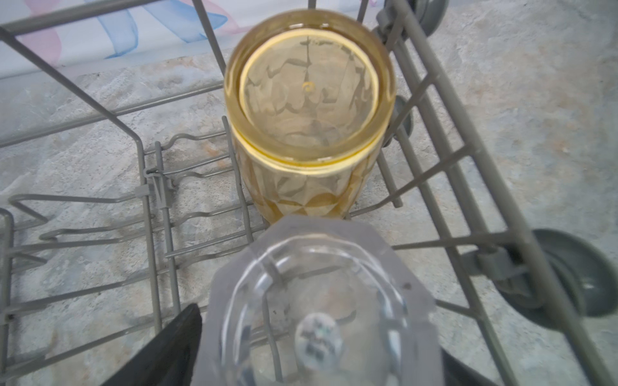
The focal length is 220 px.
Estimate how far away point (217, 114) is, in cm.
18.6
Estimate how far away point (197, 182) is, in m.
0.170
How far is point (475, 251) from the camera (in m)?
0.081
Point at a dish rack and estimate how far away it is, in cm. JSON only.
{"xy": [400, 26], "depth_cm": 8.7}
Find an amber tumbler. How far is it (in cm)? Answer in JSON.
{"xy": [314, 162], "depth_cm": 7.0}
